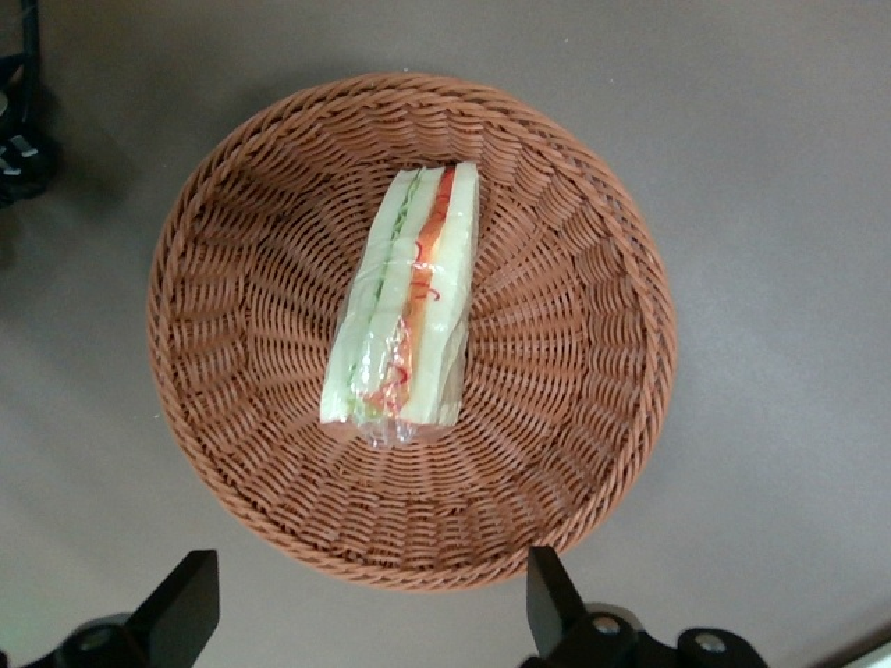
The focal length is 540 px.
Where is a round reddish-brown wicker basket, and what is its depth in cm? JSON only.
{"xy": [571, 416], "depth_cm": 33.7}
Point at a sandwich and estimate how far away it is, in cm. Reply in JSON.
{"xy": [403, 299], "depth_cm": 23.8}
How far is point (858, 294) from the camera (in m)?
0.312
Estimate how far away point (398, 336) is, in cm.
22.9
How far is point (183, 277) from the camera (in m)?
0.305
